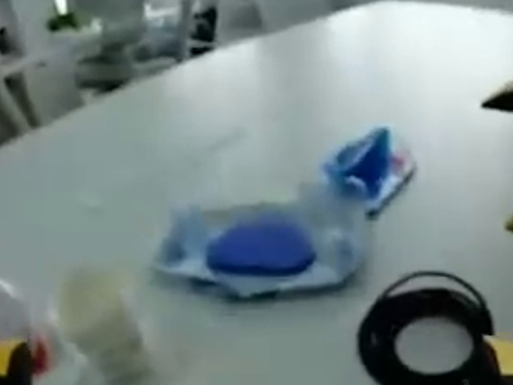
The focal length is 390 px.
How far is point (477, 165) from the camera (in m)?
0.465
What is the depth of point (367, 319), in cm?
29.8
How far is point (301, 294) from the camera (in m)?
0.348
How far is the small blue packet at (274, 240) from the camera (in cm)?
40.3
